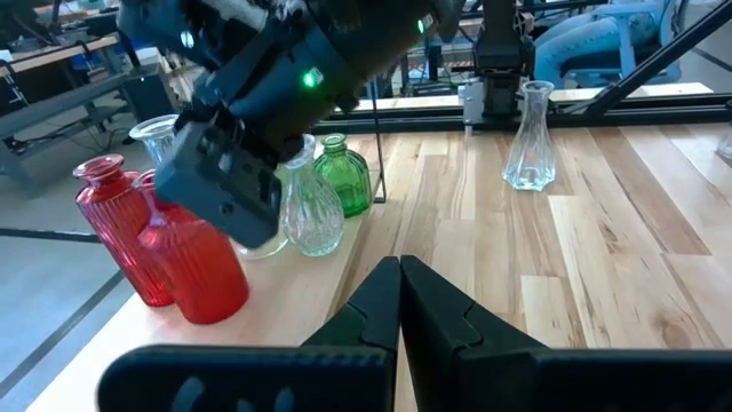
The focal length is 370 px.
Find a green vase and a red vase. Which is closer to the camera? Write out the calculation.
Green vase: pixel (341, 167), depth: about 39.9 cm
Red vase: pixel (112, 206), depth: about 27.5 cm
Compare the depths: 27.5 < 39.9
Answer: red vase
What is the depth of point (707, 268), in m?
0.342
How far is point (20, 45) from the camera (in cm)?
292.9
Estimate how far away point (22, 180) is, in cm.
271.1
